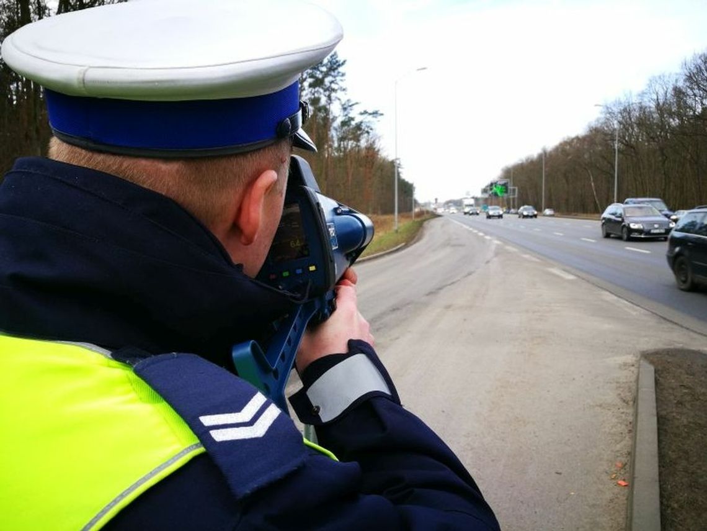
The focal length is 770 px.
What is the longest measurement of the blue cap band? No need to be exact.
19 centimeters, roughly.
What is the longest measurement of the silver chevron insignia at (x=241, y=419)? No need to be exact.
5 centimeters, roughly.
